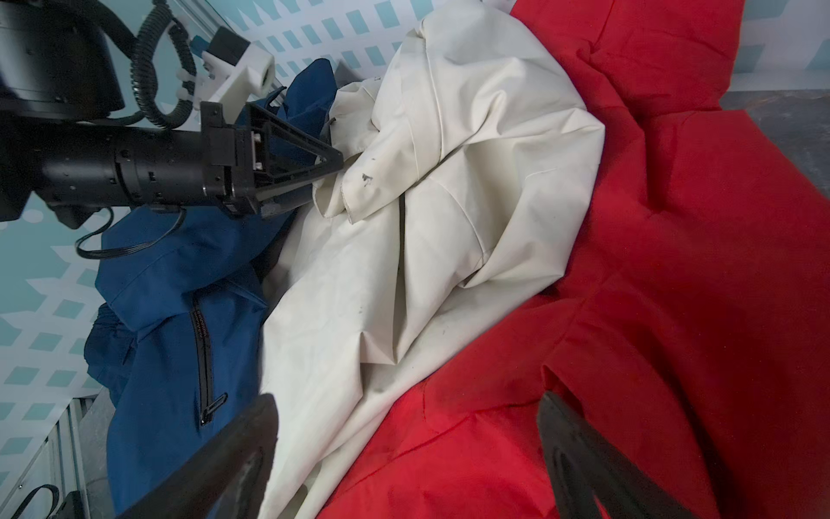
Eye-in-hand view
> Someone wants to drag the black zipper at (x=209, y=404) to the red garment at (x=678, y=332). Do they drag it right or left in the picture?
right
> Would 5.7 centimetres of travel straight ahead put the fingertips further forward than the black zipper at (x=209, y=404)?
no
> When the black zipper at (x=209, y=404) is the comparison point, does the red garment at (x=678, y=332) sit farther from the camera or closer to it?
closer
